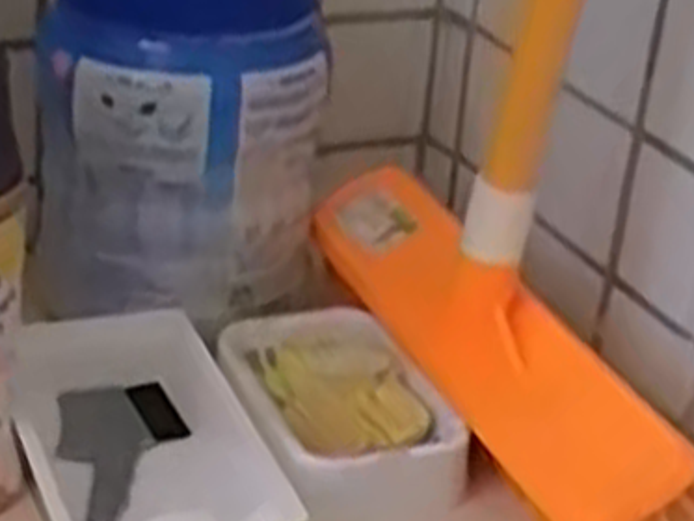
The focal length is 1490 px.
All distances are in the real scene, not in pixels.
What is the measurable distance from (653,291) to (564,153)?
0.083 m

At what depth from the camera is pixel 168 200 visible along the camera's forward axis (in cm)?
68.0

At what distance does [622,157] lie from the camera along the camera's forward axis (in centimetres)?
75.1

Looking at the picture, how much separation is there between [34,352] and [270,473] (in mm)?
140

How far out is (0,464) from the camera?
1.986 ft

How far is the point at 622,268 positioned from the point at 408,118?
194 millimetres

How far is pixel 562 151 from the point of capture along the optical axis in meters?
0.760

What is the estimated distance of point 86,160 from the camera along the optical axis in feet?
2.304

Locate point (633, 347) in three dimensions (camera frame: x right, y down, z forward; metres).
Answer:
(0.143, 0.044, 0.761)

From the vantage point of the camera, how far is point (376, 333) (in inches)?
26.66

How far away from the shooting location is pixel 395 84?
88.8cm

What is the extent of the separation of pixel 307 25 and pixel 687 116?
0.585 feet

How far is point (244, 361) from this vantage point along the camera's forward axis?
68.5 centimetres

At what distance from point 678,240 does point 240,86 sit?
0.218m

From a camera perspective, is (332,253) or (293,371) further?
(332,253)

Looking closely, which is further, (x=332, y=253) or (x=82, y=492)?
(x=332, y=253)

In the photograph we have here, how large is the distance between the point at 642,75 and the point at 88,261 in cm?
27.8

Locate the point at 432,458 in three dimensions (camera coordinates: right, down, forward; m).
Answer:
(0.037, 0.085, 0.640)

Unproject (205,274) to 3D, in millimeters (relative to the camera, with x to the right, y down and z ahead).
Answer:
(-67, 7, 702)

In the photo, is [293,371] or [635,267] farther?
[635,267]

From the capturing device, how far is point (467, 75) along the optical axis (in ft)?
2.932
